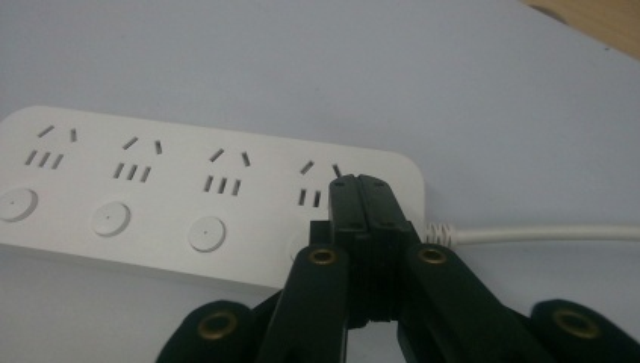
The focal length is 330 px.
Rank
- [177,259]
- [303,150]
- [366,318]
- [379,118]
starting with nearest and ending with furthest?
[366,318] < [177,259] < [303,150] < [379,118]

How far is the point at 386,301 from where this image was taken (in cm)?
8.1

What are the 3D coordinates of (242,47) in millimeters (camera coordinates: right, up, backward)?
(-52, 91, -222)

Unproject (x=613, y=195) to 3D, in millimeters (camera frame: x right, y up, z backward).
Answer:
(163, -8, -181)

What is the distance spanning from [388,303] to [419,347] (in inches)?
0.60

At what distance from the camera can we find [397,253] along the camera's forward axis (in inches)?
3.13

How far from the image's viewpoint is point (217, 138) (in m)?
0.154

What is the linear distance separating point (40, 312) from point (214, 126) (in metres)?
0.123

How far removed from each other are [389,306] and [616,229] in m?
0.142

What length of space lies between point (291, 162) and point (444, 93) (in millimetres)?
118

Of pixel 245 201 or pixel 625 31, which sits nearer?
pixel 245 201

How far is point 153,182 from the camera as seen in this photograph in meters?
0.145

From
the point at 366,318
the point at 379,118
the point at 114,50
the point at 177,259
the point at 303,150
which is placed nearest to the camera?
the point at 366,318

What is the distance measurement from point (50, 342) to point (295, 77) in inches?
7.29

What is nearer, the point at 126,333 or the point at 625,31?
the point at 126,333

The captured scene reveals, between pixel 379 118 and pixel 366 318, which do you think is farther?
pixel 379 118

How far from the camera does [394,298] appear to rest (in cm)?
8.0

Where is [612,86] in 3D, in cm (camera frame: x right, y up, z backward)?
(19.2, 6.2, -21.4)

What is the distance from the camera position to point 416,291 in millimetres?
65

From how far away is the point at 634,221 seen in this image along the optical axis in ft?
0.573

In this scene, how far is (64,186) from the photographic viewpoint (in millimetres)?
144

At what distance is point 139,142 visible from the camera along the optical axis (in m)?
0.153

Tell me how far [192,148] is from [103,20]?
0.159 metres
